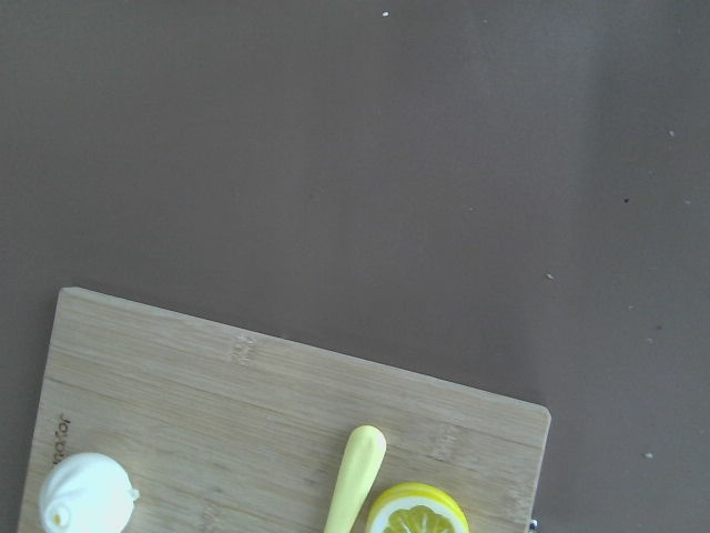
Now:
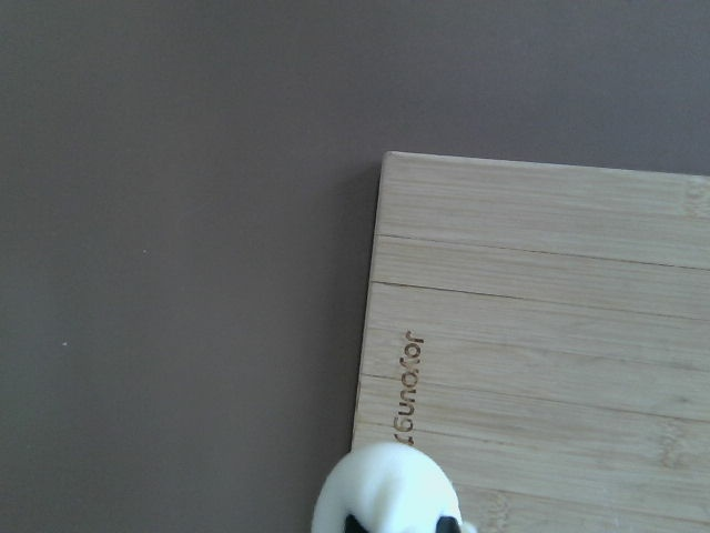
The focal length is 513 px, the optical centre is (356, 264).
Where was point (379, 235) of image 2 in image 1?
[51, 346]
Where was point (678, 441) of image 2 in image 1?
[213, 518]
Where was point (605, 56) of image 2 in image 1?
[214, 233]
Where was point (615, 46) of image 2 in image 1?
[221, 227]
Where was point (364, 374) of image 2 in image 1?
[35, 439]
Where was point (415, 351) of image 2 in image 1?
[64, 428]
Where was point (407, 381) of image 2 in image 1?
[58, 448]
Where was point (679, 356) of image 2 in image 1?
[219, 460]
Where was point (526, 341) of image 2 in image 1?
[129, 433]
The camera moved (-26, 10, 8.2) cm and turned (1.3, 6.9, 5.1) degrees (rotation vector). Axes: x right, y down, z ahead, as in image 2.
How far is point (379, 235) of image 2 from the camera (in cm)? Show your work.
In image 1: (51, 346)
Lens distortion: small
Corrected for the turn = (51, 346) rotated by (-1.3, -6.9, -5.1) degrees = (-31, 398)
Parallax in x = -31 - 379 = -410 px
Pixels from centre = -31 - 356 = -387 px
Depth = (focal length * move right - pixels from centre * move ahead) / parallax = (513 * (-26) - (-387) * 8.2) / (-410) = (-13338 - (-3173.4)) / (-410) = -10164.6 / (-410) = 24.8 cm
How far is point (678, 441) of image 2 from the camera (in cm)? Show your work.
In image 1: (213, 518)
Lens distortion: small
Corrected for the turn = (213, 518) rotated by (-1.3, -6.9, -5.1) degrees = (167, 558)
Parallax in x = 167 - 678 = -511 px
Pixels from centre = 167 - 356 = -189 px
Depth = (focal length * move right - pixels from centre * move ahead) / parallax = (513 * (-26) - (-189) * 8.2) / (-511) = (-13338 - (-1549.8)) / (-511) = -11788.2 / (-511) = 23.1 cm
